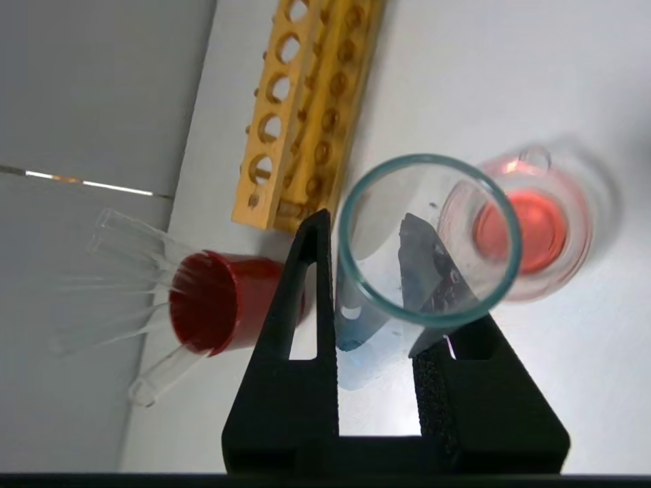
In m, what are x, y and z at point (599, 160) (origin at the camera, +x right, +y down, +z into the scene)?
(0.175, -0.053, 0.275)

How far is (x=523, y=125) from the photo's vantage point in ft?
0.993

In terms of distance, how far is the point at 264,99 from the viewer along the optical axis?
31.6 cm

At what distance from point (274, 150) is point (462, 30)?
17.2cm

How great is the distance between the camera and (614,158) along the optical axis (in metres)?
0.271

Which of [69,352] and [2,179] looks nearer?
[2,179]

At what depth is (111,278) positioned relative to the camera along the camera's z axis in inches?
18.61

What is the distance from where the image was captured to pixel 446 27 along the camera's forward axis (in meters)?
0.337

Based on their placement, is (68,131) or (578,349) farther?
(68,131)

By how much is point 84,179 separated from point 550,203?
1.342ft

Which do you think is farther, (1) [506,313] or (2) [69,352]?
(2) [69,352]

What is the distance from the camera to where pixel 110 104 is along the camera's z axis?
424mm

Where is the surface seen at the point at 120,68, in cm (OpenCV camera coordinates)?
(-19.9, -17.1, 42.2)

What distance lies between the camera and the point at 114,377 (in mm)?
507

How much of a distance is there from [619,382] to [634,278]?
64 millimetres

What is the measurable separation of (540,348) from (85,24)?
45.7 centimetres

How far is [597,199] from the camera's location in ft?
0.902
